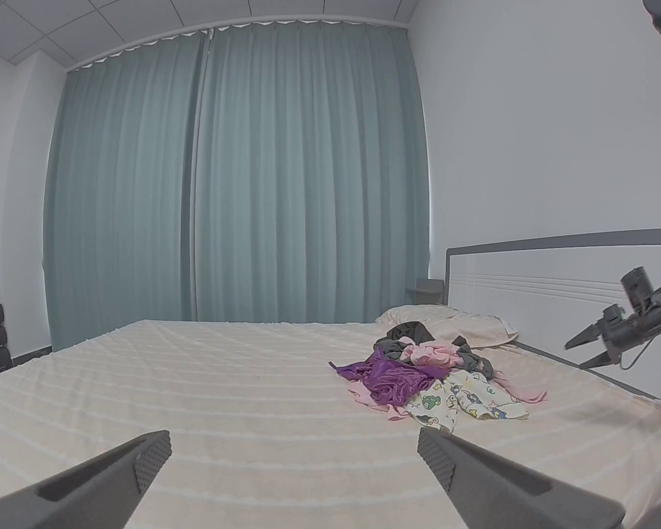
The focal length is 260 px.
Question: Give the depth of the spot at pixel [159, 178] relative to the camera. Give it in metres. Format: JSON
Answer: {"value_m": 1.71}

Question: How far is the spot at pixel [247, 178] from the spot at pixel [434, 120]? Give it in metres. Format: JSON
Answer: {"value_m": 1.42}

Question: Answer this for the image: the spot at pixel [416, 316] closer to the camera than the spot at pixel [434, 120]? Format: JSON
Answer: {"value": true}

Question: How far does the camera sit from the spot at pixel [130, 155]? Give it in metres. Format: JSON
Answer: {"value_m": 1.69}

